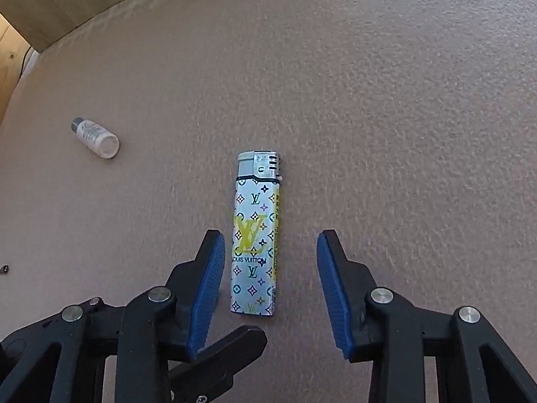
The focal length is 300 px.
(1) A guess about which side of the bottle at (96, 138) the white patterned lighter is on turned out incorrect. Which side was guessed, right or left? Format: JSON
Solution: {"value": "left"}
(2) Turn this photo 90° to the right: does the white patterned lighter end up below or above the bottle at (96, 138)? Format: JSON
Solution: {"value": "below"}
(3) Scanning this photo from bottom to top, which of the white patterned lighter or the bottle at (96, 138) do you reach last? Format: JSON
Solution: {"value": "the bottle"}
